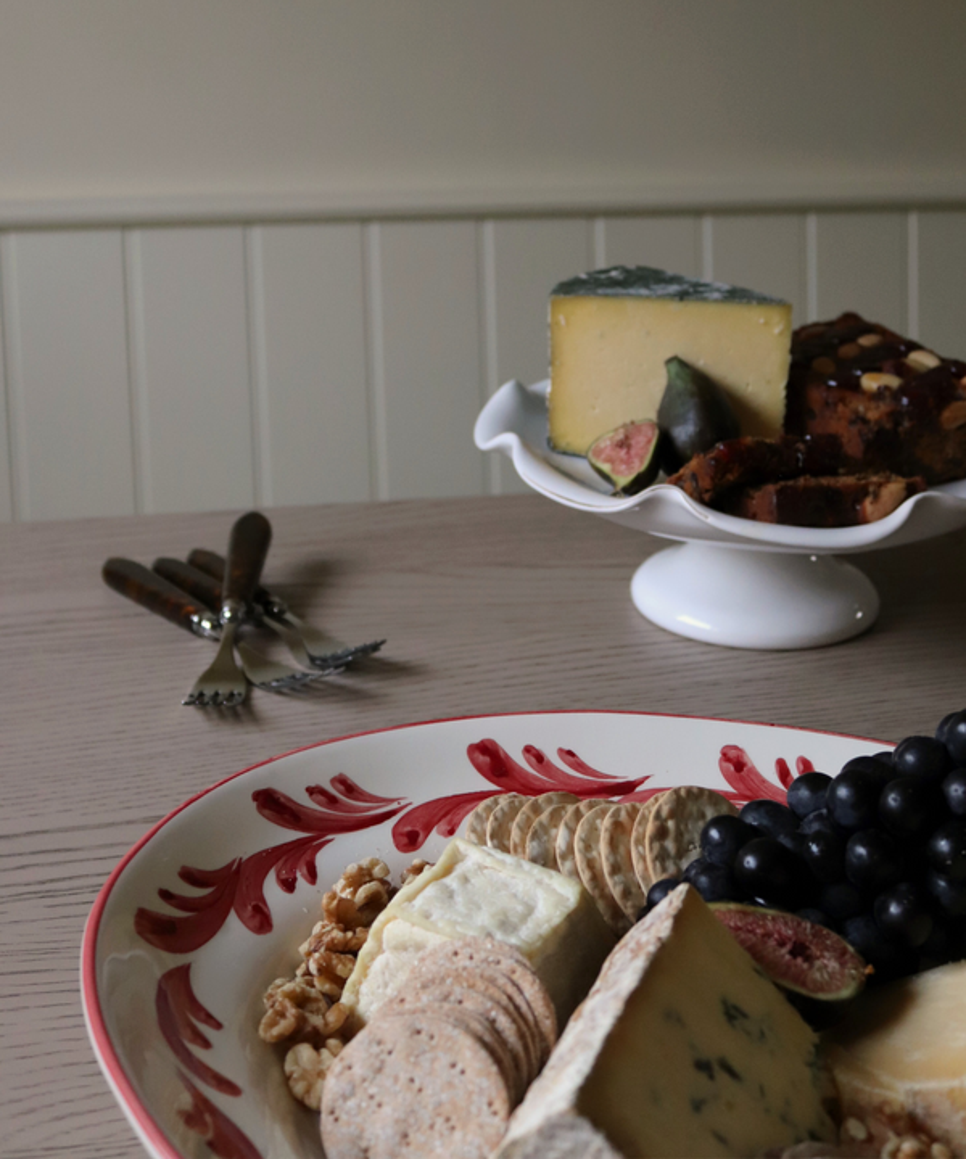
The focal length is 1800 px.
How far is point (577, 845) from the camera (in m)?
0.686
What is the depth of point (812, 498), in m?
0.920
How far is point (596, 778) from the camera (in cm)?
78.3
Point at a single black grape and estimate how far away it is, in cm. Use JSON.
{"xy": [768, 871], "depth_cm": 63.5}
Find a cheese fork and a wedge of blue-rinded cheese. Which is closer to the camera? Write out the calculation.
Cheese fork: pixel (290, 623), depth ≈ 102.6 cm
Wedge of blue-rinded cheese: pixel (675, 1053), depth ≈ 52.9 cm
Depths: 52.9 < 102.6
Closer: wedge of blue-rinded cheese
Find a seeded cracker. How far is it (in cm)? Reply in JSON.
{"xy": [414, 1093], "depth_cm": 55.4}
